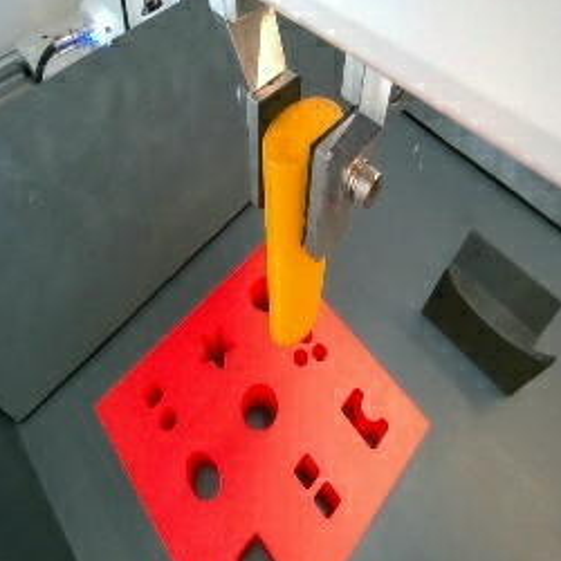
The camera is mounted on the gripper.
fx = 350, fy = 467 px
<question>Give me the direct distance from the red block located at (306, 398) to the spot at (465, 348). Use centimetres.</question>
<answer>~21.0cm</answer>
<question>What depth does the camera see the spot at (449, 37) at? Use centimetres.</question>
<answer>~6.5cm</answer>
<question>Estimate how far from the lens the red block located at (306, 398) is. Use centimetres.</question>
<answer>~34.5cm</answer>
